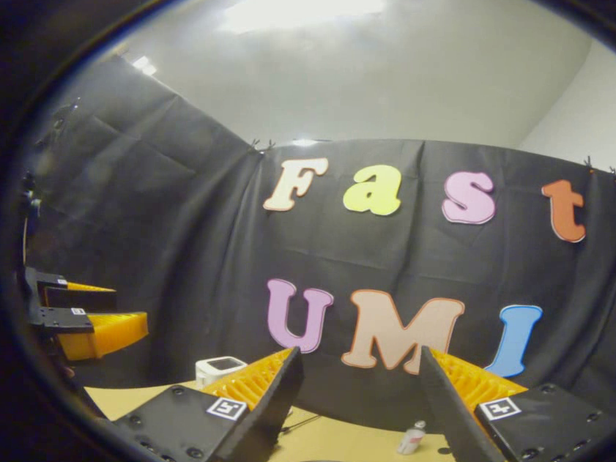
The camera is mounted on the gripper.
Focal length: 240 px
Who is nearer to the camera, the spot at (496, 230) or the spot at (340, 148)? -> the spot at (496, 230)
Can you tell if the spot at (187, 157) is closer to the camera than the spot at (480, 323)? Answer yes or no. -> no
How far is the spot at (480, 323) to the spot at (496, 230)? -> about 366 millimetres
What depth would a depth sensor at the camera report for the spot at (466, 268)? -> about 616 millimetres
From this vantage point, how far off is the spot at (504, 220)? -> about 597 millimetres
